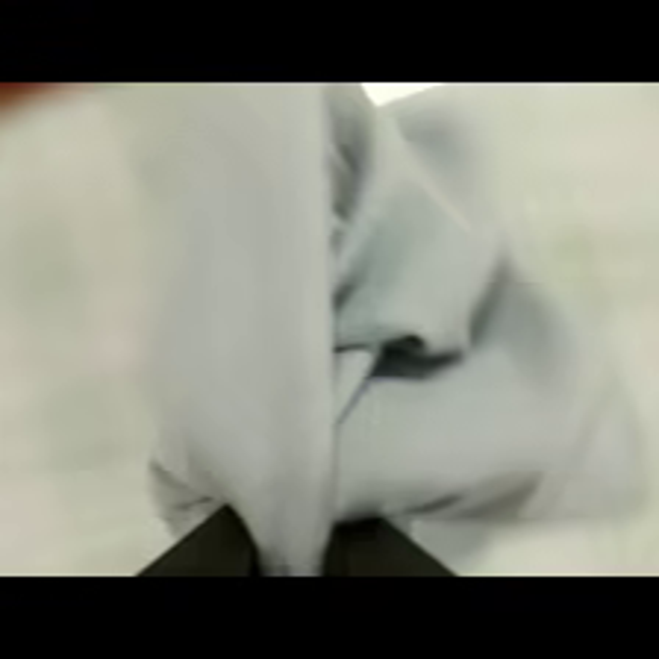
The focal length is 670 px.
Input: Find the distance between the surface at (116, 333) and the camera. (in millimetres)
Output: approximately 357 mm
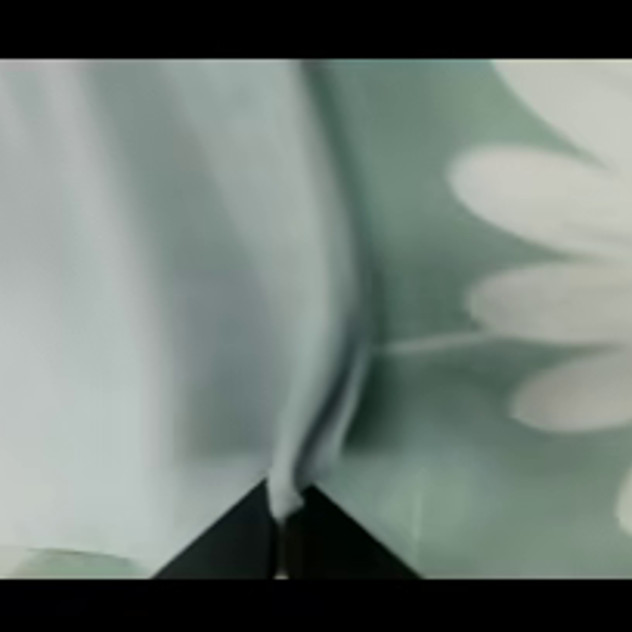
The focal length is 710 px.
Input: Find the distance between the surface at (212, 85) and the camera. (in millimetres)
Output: approximately 133 mm
